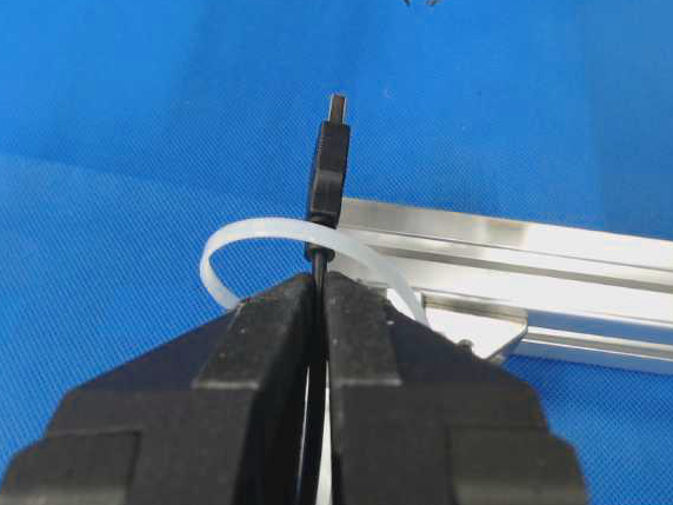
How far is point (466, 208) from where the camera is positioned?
0.747ft

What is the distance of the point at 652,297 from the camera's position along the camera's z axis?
186 millimetres

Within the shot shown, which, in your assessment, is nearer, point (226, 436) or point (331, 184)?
point (226, 436)

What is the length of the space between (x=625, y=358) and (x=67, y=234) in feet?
0.517

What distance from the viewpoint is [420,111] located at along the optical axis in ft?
0.808

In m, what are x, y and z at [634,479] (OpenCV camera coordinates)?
(0.075, 0.057, 0.192)

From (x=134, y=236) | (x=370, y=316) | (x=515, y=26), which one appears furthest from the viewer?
(x=515, y=26)

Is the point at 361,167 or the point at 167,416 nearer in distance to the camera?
the point at 167,416

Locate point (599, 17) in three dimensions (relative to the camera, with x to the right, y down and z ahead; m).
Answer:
(0.093, -0.083, 0.271)

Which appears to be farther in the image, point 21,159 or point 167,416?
point 21,159

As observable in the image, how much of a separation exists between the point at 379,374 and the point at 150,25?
0.696ft

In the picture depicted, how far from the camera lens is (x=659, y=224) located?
0.228 m

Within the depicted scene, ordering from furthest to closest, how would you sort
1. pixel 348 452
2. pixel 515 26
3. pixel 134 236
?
pixel 515 26 → pixel 134 236 → pixel 348 452

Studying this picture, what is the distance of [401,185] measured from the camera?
9.11 inches

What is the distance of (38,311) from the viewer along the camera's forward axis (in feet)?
0.689

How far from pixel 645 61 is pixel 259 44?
13.1 centimetres

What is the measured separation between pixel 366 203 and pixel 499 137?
6.8cm

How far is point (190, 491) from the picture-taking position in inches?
2.61

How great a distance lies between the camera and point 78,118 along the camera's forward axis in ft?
0.797

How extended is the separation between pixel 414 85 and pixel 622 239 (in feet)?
0.299

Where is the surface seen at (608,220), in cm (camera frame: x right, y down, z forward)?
(8.1, -0.9, 22.8)

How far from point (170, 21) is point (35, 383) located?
0.133 meters

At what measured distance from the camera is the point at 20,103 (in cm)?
24.5
